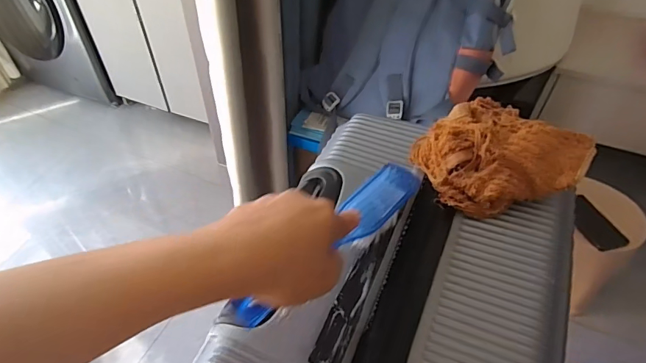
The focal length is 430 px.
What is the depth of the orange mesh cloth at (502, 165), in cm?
41.5
